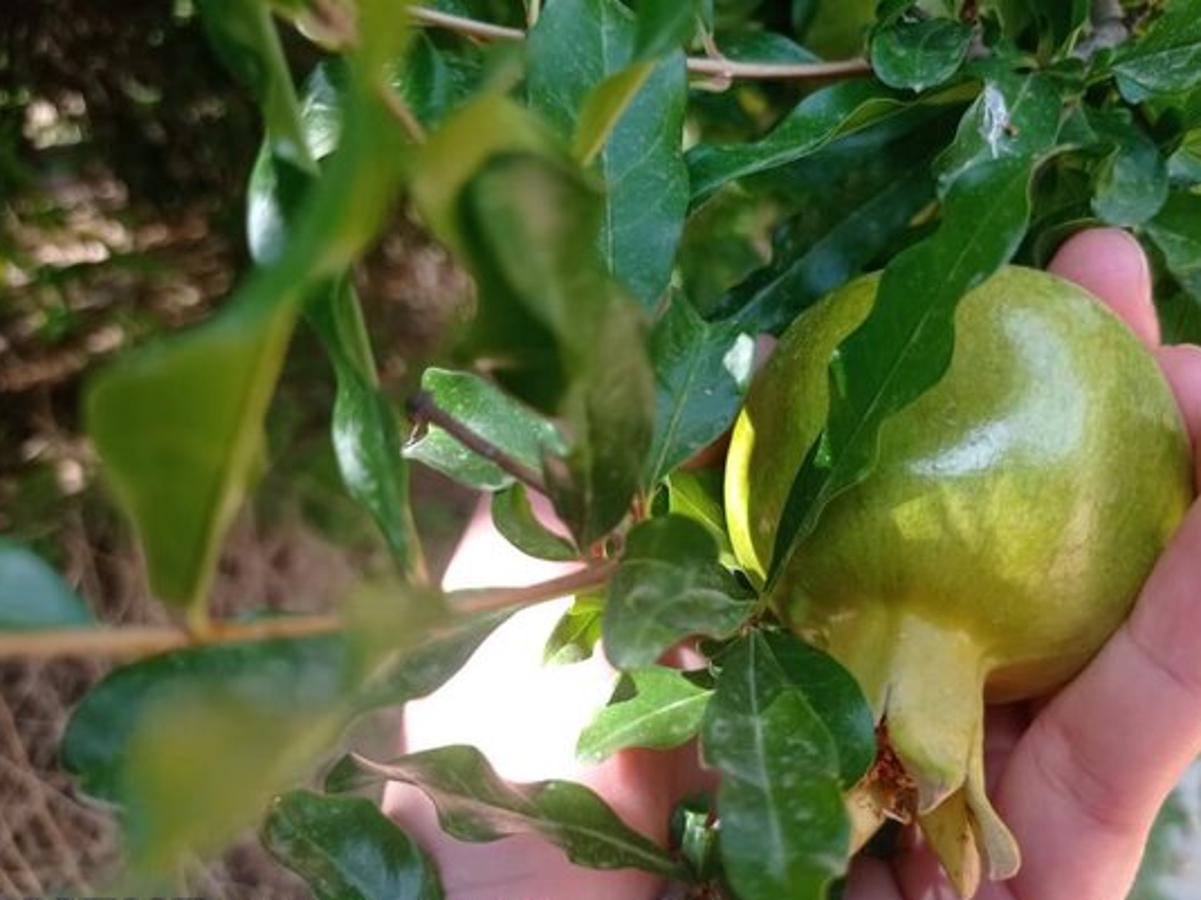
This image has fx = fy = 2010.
1.6 in of clearance, enough for the narrow leaf at (566,331)?
Yes.
What width must the gripper clear to close on the green pomegranate at (968,524)? Report lengths in inches.
Approx. 2.5 in.
The green pomegranate at (968,524) — depth? Report lengths in inches.
Approx. 11.3 in.
Is the sunlit leaf at (510,806) the larger one, or is the green pomegranate at (968,524)?
The green pomegranate.
